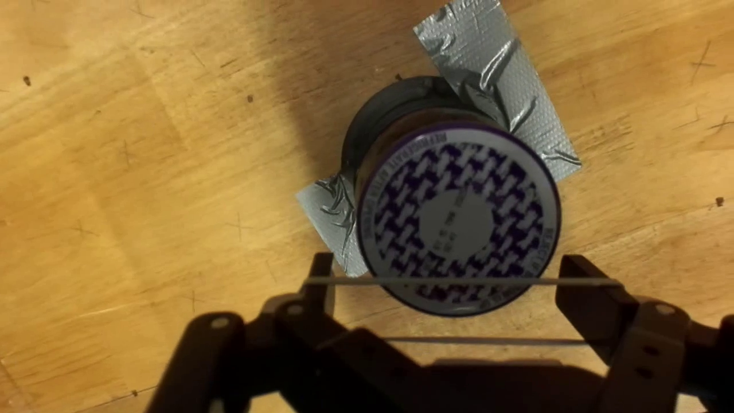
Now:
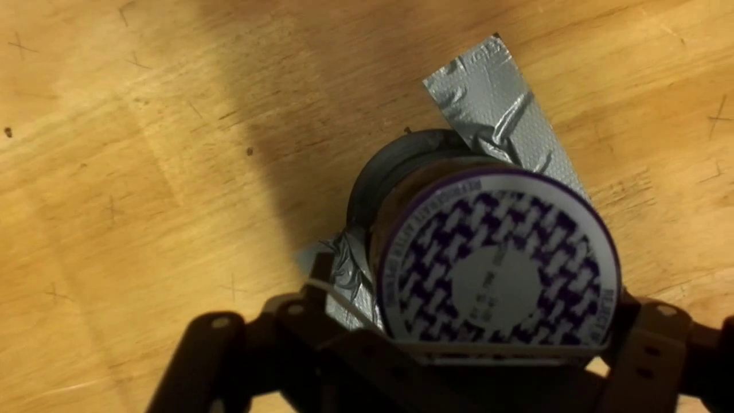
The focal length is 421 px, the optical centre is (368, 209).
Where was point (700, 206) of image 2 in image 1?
[677, 151]
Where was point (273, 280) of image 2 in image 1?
[275, 218]
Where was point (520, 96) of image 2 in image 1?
[507, 43]
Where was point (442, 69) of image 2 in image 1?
[432, 16]
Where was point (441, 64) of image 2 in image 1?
[431, 11]
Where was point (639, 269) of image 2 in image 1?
[614, 210]
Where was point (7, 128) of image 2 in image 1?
[25, 77]
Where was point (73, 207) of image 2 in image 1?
[92, 151]
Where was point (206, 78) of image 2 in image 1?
[206, 27]
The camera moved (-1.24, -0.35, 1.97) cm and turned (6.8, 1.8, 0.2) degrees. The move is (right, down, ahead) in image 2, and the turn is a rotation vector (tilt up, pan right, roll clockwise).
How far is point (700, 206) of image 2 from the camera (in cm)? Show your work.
Same point in image 1: (677, 151)
Lens distortion: small
Without the rotation = (677, 151) rotated by (-6.8, -1.8, -0.2) degrees = (654, 201)
Disparity in x = 654 - 700 = -46 px
Pixels from centre = 654 - 368 = 286 px
Depth = (focal length · move right - pixels from centre · move ahead) / disparity = (421 · (-1.24) - 286 · 1.97) / (-46) = (-522.04 - 563.42) / (-46) = -1085.46 / (-46) = 23.6 cm
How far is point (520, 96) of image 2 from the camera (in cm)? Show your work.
Same point in image 1: (507, 43)
Lens distortion: small
Without the rotation = (507, 43) rotated by (-6.8, -1.8, -0.2) degrees = (487, 99)
Disparity in x = 487 - 520 = -33 px
Pixels from centre = 487 - 368 = 119 px
Depth = (focal length · move right - pixels from centre · move ahead) / disparity = (421 · (-1.24) - 119 · 1.97) / (-33) = (-522.04 - 234.43) / (-33) = -756.47 / (-33) = 22.9 cm
